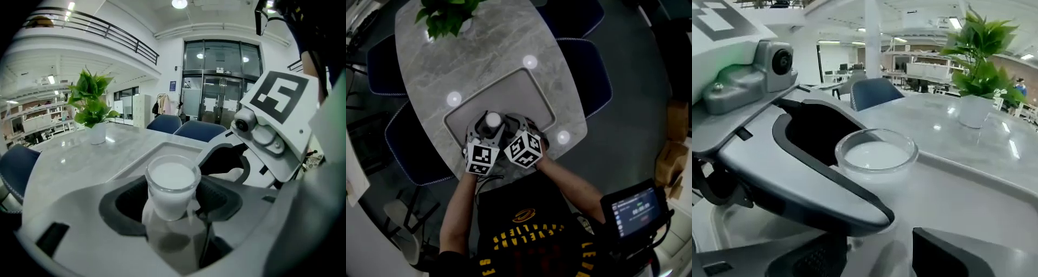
From the camera's viewpoint, is the spot at pixel x=912, y=206 closer in than the spot at pixel x=780, y=197? -> No.
From the camera's viewpoint, is the spot at pixel x=865, y=239 closer in than the spot at pixel x=995, y=144? -> Yes.
From the camera's viewpoint, is the spot at pixel x=788, y=225 closer in than the spot at pixel x=988, y=59? -> Yes.
Calculate the distance from the spot at pixel x=988, y=59 to the spot at pixel x=865, y=239. (Unit: centimeters) Tell me briefly. -> Approximately 44 centimeters.
